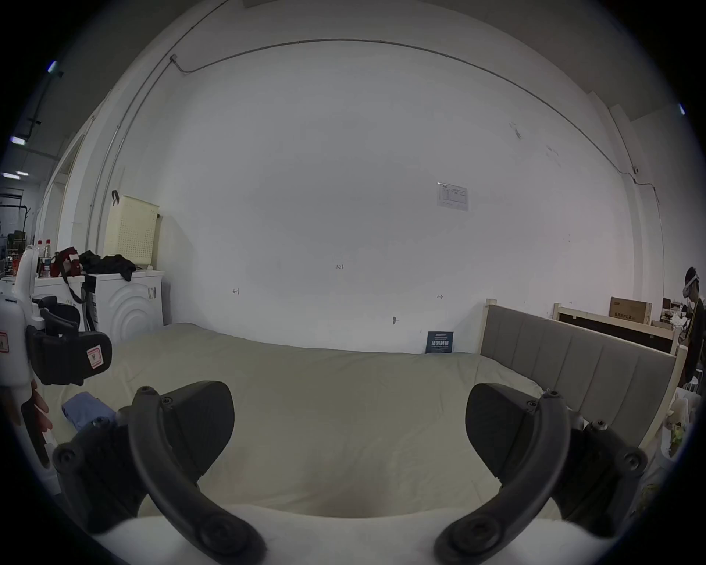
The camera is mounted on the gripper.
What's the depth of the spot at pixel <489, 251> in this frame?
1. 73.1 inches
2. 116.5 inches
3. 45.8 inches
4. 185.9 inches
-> 3
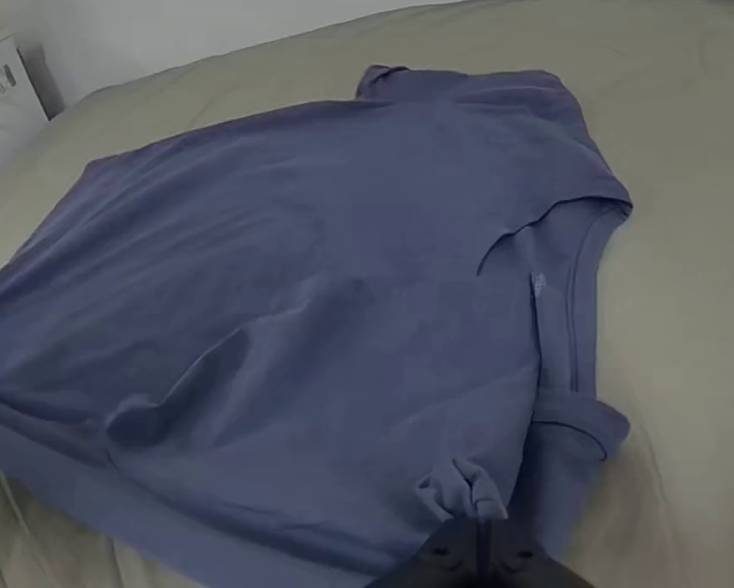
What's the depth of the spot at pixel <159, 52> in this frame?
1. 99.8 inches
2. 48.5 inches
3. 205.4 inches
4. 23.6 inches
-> 2
